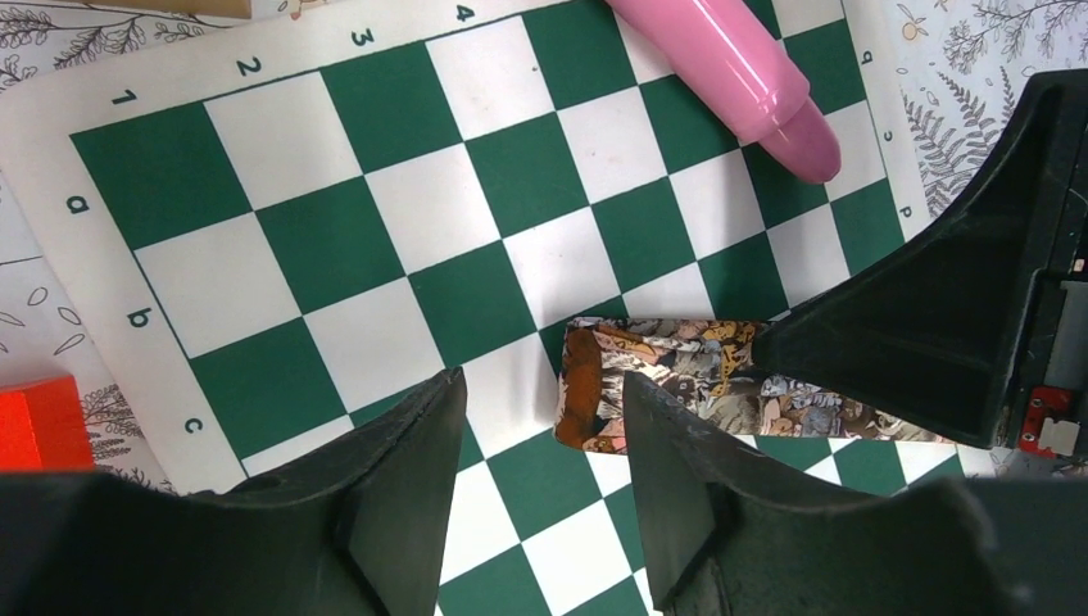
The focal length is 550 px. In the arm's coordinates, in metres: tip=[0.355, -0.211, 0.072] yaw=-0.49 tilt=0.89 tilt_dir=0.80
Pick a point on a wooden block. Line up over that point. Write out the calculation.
Wooden block: pixel (42, 433)
Spot straight below the gripper: (489, 360)
Error right in the image ≈ -0.127 m
Error up in the image ≈ -0.015 m
Image right, in the arm's axes = (cos(yaw), sin(yaw)) = (cos(-0.49), sin(-0.49)) = (0.882, -0.471)
Image up, in the arm's axes = (-sin(yaw), cos(yaw)) = (0.471, 0.882)
Move = error right × image right + error up × image up = -0.127 × (0.882, -0.471) + (-0.015) × (0.471, 0.882) = (-0.119, 0.047) m
Target = tip + move = (0.355, -0.211) + (-0.119, 0.047) = (0.236, -0.164) m
Length of the move = √((-0.119)² + 0.047²) = 0.128 m
Lined up to begin with (within 0.02 m)? 0.128 ≥ 0.02, so no
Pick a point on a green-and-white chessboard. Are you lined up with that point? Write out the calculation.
Green-and-white chessboard: pixel (345, 191)
Spot straight below the gripper: (489, 360)
Error right in the image ≈ -0.050 m
Error up in the image ≈ 0.058 m
Image right, in the arm's axes = (cos(yaw), sin(yaw)) = (cos(-0.49), sin(-0.49)) = (0.882, -0.471)
Image up, in the arm's axes = (-sin(yaw), cos(yaw)) = (0.471, 0.882)
Move = error right × image right + error up × image up = -0.050 × (0.882, -0.471) + 0.058 × (0.471, 0.882) = (-0.017, 0.075) m
Target = tip + move = (0.355, -0.211) + (-0.017, 0.075) = (0.338, -0.136) m
Length of the move = √((-0.017)² + 0.075²) = 0.077 m
Lined up (within 0.02 m)? 0.077 ≥ 0.02, so no
